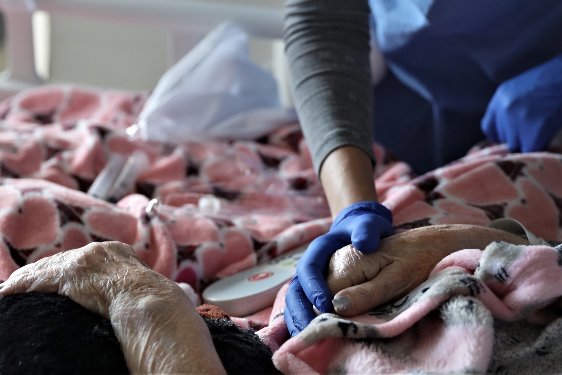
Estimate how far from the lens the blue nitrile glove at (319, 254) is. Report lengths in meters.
About 0.681 meters.
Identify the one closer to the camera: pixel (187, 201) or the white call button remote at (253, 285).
The white call button remote at (253, 285).
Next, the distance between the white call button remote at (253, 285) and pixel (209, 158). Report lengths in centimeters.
About 41.0 centimeters.
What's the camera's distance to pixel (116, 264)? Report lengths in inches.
About 25.6 inches.
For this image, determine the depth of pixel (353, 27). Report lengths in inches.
About 37.9 inches.
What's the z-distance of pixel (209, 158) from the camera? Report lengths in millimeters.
About 1150 millimeters.
